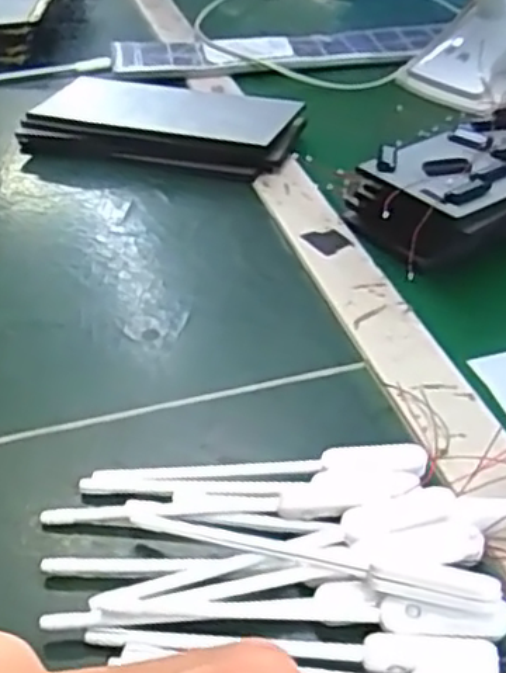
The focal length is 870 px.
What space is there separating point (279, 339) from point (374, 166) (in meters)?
0.13

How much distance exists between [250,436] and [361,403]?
0.06 metres

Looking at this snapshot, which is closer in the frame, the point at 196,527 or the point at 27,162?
the point at 196,527

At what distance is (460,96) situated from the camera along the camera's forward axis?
69.9 cm

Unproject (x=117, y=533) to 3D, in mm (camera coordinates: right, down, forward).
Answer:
(-56, 81, 364)

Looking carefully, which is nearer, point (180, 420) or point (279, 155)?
point (180, 420)

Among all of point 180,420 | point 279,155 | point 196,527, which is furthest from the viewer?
point 279,155

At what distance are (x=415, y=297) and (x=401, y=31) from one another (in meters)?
0.43

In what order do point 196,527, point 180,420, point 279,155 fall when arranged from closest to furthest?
1. point 196,527
2. point 180,420
3. point 279,155

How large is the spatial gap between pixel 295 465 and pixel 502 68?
46.6cm

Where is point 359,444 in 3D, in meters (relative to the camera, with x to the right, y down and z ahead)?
(0.047, 0.047, 0.391)

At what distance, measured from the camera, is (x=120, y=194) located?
0.60 metres

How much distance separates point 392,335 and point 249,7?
0.64 m

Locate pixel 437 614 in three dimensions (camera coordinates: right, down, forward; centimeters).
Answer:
(6.4, 9.7, 31.2)

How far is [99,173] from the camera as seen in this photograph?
0.63 metres

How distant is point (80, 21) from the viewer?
0.86 metres

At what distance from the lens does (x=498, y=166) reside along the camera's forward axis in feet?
1.65

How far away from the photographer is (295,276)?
0.52 metres

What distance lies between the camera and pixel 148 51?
78.4 centimetres

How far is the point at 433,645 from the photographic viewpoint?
30.7cm

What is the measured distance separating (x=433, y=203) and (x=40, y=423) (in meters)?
0.24

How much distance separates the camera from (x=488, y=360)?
1.491 feet
